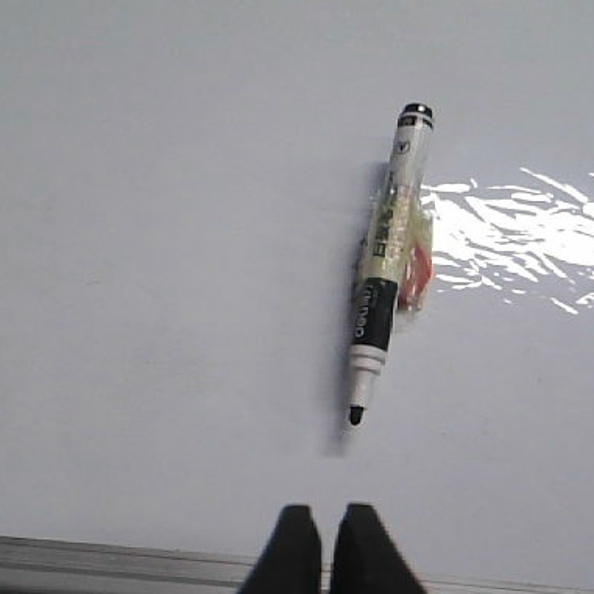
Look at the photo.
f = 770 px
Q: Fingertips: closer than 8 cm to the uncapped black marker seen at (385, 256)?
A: no
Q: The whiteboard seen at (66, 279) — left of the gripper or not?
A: yes
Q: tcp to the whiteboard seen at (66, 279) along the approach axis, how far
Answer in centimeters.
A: approximately 20.9 cm
